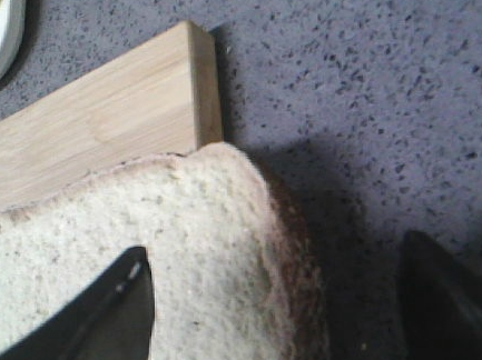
Want the wooden board at column 150, row 101 farther from the image centre? Push it from which side, right or left?
right
If the wooden board at column 150, row 101 were shoved to the right across the picture, would it head toward the edge or the middle?
the middle
